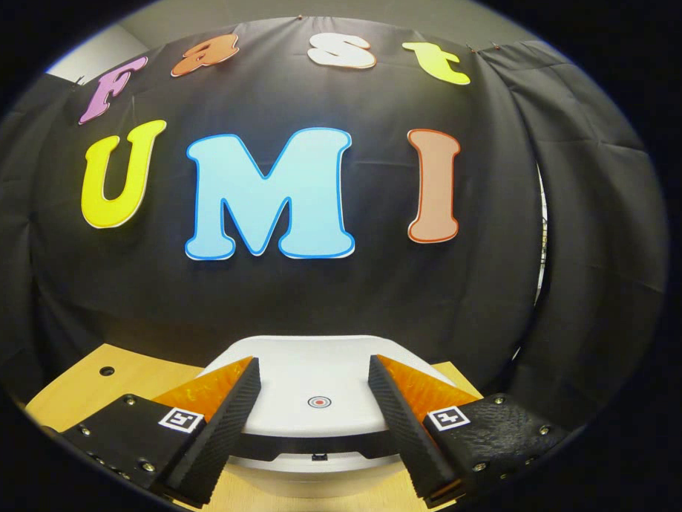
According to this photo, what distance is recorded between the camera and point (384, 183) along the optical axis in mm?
469

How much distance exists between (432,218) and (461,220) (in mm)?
99

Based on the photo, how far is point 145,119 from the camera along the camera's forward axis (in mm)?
343

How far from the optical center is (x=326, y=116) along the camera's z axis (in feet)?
1.395

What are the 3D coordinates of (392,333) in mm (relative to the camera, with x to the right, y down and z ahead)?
(139, 224, 573)

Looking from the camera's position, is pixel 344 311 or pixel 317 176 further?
pixel 344 311

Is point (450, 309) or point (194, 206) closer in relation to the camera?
point (194, 206)

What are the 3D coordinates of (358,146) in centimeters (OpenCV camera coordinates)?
(4.1, -25.7, 44.5)

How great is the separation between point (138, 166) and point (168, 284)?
33.3 cm

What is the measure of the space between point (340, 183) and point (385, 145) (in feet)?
0.489

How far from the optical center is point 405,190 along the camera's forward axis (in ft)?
1.585

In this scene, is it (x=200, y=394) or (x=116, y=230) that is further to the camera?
(x=116, y=230)

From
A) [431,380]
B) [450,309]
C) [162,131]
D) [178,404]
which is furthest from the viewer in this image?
[450,309]

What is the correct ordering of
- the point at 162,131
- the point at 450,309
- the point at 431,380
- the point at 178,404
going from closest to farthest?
the point at 178,404, the point at 431,380, the point at 162,131, the point at 450,309

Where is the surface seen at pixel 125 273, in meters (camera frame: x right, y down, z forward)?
(-0.532, 0.047, 0.403)

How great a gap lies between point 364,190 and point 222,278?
36.1 cm

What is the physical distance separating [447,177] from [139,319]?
0.882 meters

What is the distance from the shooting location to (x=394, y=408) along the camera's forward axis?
93 millimetres

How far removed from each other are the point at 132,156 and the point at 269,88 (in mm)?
379

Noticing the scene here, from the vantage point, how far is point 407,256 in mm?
526

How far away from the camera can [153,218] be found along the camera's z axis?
0.397m

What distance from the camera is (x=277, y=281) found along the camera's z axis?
0.471 m

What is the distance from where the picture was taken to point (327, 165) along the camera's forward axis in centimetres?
43.0
